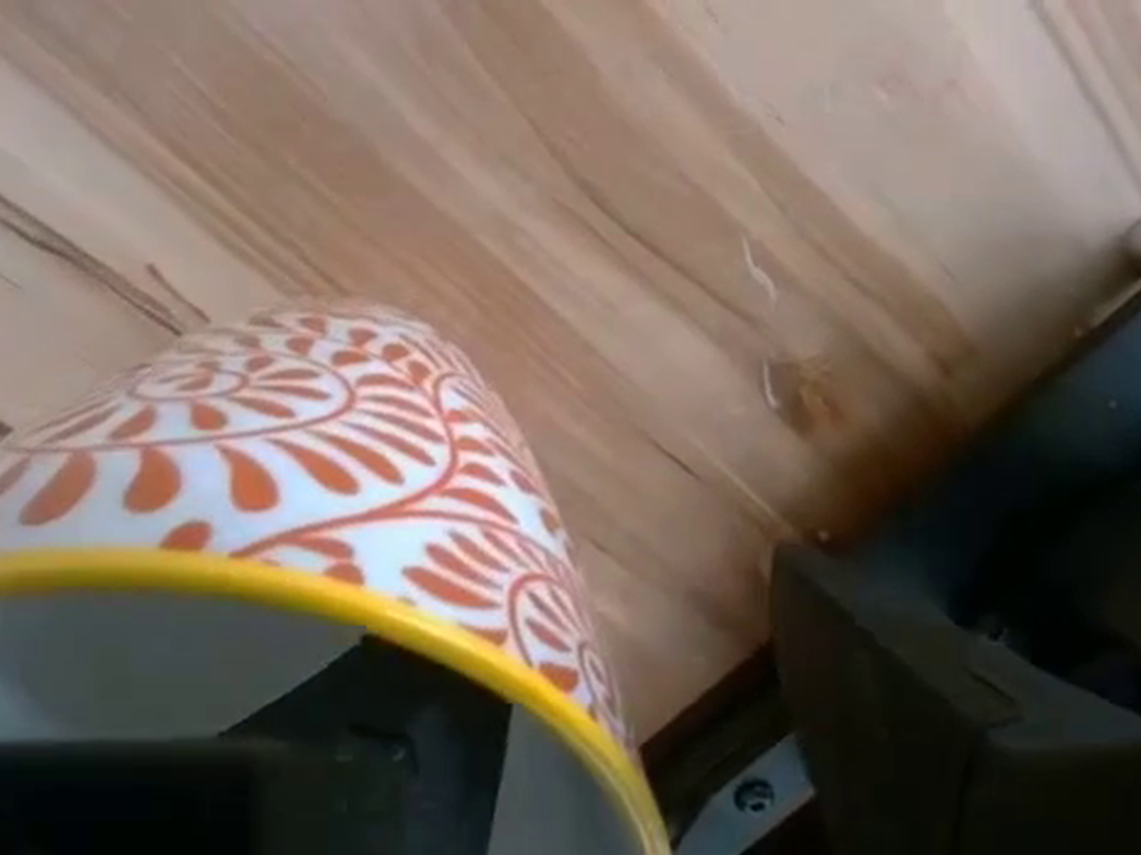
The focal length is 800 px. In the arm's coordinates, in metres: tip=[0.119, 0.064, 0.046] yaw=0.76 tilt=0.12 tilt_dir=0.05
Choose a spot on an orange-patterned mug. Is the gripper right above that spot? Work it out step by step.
Orange-patterned mug: pixel (343, 489)
Where the gripper would land: (601, 405)
Offset right in the picture: about -0.033 m
Offset up in the picture: about 0.032 m (measured in the arm's xy plane; from this camera angle, the point appears below the landing spot)
Picture right, in the arm's axes = (cos(yaw), sin(yaw)) = (cos(0.76), sin(0.76)) = (0.725, 0.689)
Picture up, in the arm's axes = (-sin(yaw), cos(yaw)) = (-0.689, 0.725)
Move = offset right * picture right + offset up * picture up = -0.033 * (0.725, 0.689) + 0.032 * (-0.689, 0.725) = (-0.046, 0.000) m
Target = tip + move = (0.119, 0.064) + (-0.046, 0.000) = (0.073, 0.064) m
Length of the move = sqrt((-0.046)^2 + 0.000^2) = 0.046 m
Lined up (within 0.02 m)? 0.046 >= 0.02, so no
